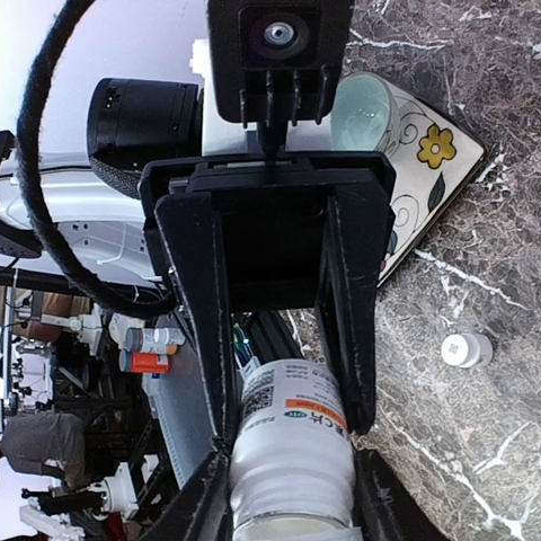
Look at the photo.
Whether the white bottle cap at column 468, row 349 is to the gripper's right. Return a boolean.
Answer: true
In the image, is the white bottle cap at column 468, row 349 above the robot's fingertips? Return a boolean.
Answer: True.
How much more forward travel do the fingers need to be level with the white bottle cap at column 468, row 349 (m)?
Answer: Something like 0.163 meters.
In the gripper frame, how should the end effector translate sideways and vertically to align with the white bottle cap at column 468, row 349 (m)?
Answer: The gripper should go 0.138 meters right and 0.088 meters down.
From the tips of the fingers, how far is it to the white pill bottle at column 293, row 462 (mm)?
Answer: Roughly 18 millimeters.
